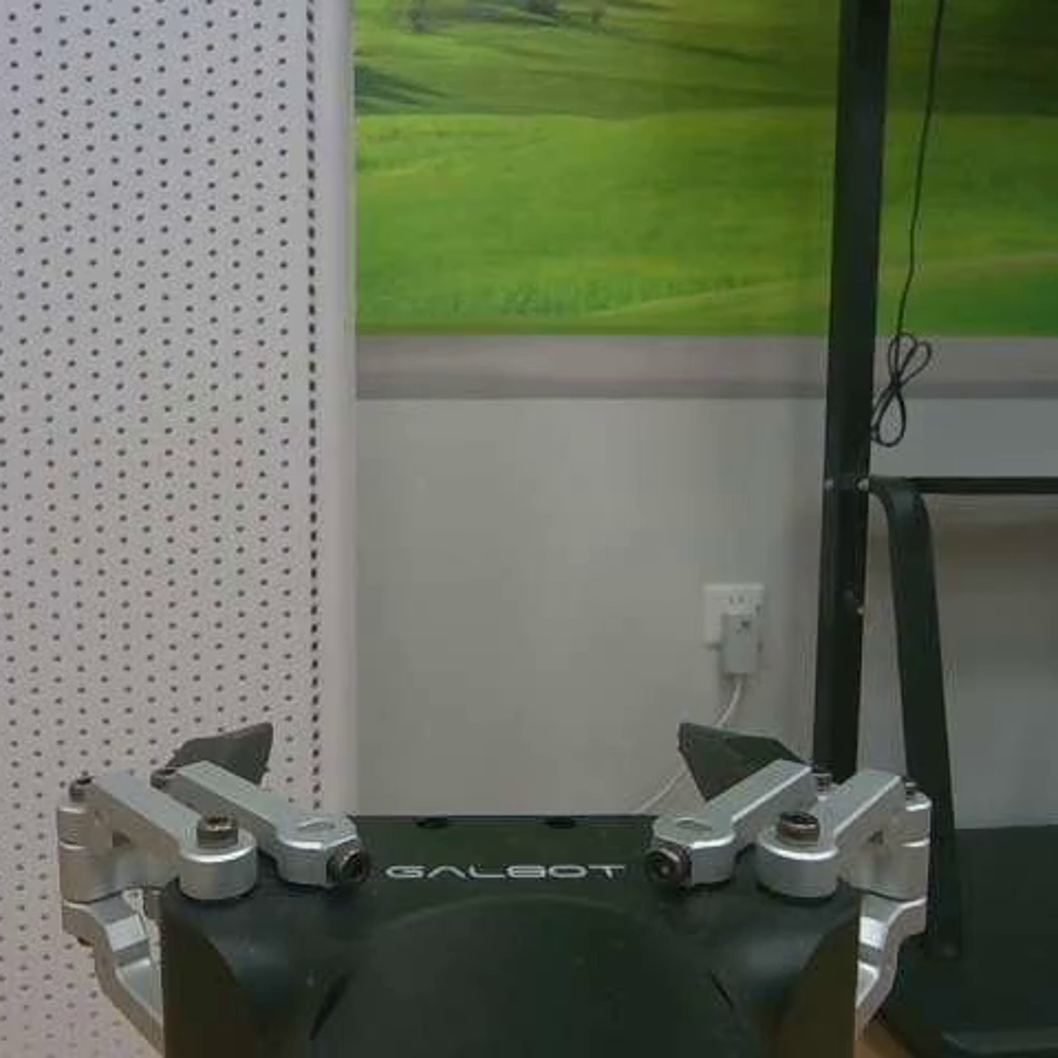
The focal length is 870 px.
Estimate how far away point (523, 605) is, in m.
1.20
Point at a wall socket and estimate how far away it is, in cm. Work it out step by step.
Location: (741, 600)
Endpoints: (704, 614), (759, 614)
Size in pixels = 759 − 704 = 55 px
True size ≈ 7.6 cm
Depth = focal length × true size / size in pixels = 870 × 7.6 / 55 = 120.2 cm
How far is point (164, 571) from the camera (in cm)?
64.2
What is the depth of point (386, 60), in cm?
112.7
